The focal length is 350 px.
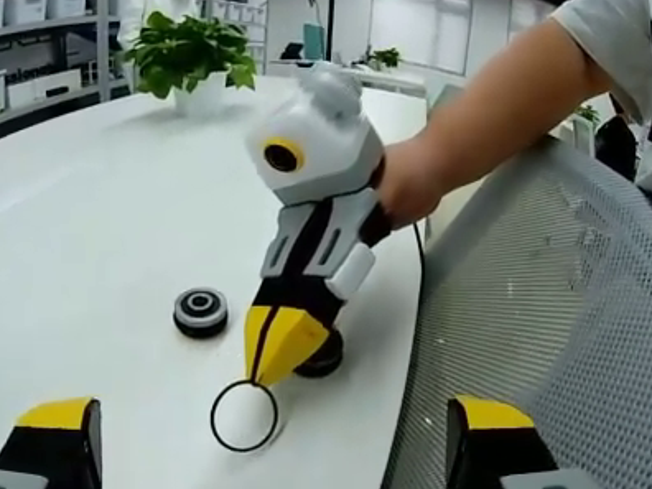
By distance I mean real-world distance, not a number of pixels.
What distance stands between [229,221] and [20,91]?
2.425 meters

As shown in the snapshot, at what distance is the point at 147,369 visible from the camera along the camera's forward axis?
211mm

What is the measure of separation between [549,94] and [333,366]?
0.954 ft

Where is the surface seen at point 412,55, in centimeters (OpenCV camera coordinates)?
(143.7, -296.0, 481.4)

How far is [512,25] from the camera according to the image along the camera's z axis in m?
4.077

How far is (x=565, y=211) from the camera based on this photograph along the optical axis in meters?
0.229

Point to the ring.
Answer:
(244, 417)

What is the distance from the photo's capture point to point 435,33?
455.1 centimetres

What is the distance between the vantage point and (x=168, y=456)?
0.161 m

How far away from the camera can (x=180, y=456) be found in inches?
6.44

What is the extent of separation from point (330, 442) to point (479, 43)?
19.196ft

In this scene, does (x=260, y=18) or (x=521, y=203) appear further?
(x=260, y=18)

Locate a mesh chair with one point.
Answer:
(575, 336)

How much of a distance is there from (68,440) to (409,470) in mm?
194

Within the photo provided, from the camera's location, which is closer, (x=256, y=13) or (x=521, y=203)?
(x=521, y=203)

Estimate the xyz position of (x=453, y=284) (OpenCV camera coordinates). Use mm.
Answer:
(129, 39, 334)

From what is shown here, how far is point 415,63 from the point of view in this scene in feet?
15.976

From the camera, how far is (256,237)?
1.237 feet

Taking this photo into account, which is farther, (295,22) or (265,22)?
(295,22)
